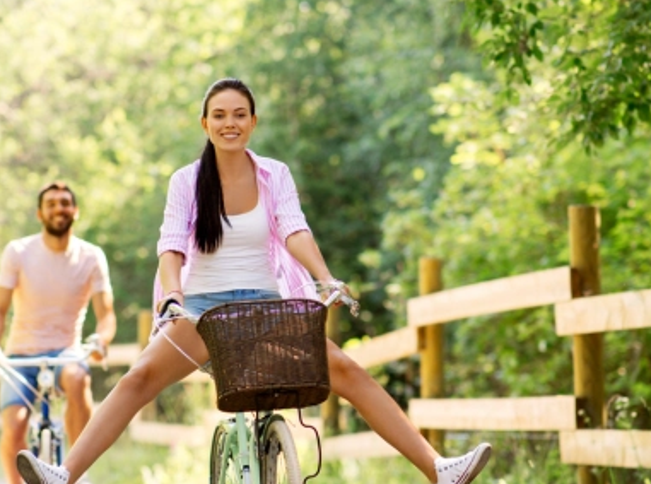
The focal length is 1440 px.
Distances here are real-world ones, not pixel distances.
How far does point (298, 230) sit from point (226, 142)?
1.39 ft

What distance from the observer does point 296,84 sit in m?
20.6

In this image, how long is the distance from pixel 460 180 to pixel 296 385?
9328 millimetres

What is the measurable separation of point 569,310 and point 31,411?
119 inches

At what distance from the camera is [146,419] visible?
1512 centimetres

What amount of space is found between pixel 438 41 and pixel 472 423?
10204 millimetres

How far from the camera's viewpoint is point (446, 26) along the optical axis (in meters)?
16.9

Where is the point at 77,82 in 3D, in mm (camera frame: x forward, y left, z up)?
(23348, 4015, 2575)

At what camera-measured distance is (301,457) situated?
445 inches

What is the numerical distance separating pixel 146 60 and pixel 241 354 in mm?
19663

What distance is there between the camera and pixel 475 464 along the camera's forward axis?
522cm

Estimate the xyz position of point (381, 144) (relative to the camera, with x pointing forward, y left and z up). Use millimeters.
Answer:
(19808, -770, 1332)

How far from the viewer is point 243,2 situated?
74.6ft

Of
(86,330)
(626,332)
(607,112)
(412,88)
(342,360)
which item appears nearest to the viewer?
(342,360)

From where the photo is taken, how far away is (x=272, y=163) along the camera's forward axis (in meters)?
5.42

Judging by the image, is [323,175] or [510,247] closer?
[510,247]

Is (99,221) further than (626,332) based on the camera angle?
Yes

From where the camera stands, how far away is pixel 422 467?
5328mm

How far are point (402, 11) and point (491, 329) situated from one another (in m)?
8.88

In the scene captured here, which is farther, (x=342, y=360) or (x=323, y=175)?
(x=323, y=175)

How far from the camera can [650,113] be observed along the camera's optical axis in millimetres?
7511

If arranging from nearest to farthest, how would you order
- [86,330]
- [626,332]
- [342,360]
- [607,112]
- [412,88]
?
1. [342,360]
2. [607,112]
3. [626,332]
4. [412,88]
5. [86,330]

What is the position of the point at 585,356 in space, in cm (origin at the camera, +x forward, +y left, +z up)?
(766, -137, -61)
